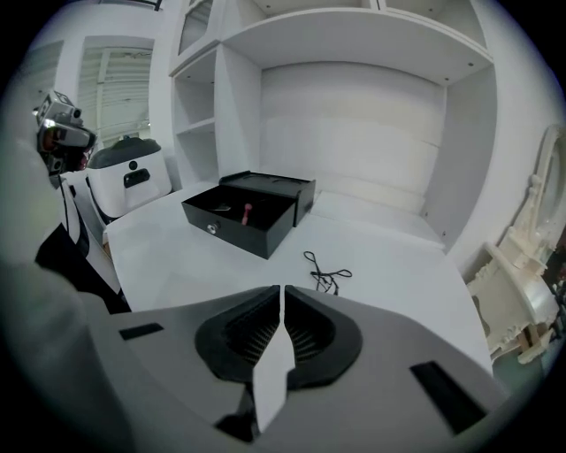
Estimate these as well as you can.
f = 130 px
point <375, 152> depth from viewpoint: 37.2 centimeters
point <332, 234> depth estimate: 28.3 centimeters
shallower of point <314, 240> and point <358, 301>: point <358, 301>
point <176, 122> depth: 37.5 centimeters
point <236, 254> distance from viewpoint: 22.3 centimeters
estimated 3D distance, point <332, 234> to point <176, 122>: 69.5 centimeters
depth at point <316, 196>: 46.3 centimeters
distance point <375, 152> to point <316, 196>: 26.2 centimeters
